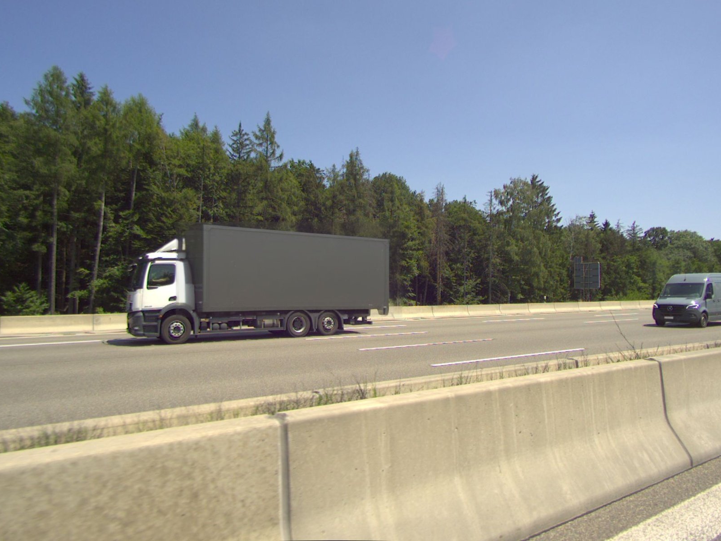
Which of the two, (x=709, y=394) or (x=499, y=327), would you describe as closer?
(x=709, y=394)

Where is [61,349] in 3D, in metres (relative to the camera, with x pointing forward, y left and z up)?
(12.69, 8.88, -2.24)

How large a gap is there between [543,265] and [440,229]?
16590mm

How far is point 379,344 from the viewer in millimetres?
13857

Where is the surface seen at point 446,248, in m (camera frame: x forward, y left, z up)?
(77.13, -14.73, 3.57)

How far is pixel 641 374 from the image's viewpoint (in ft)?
12.4

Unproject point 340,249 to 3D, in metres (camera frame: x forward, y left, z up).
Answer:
(18.52, 0.85, 0.85)

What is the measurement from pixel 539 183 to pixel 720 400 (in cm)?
8345

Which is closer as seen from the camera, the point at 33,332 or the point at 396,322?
the point at 33,332

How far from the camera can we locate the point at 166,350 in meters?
12.1

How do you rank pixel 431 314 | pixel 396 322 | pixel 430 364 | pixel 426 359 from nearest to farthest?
1. pixel 430 364
2. pixel 426 359
3. pixel 396 322
4. pixel 431 314

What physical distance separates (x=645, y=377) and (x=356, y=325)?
15312 mm

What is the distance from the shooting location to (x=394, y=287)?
1987 centimetres

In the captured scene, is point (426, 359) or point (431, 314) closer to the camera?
point (426, 359)

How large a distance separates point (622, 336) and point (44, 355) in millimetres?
17873

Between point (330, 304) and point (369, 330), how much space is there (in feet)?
6.81

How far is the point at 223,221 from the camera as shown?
176ft

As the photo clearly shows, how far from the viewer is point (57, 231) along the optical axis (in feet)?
155

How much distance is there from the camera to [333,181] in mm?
58959

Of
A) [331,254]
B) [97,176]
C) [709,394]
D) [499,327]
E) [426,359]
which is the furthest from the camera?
[97,176]

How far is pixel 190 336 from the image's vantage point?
53.3 feet

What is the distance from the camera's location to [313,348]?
42.1 feet

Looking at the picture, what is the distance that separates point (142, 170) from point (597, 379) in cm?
5031
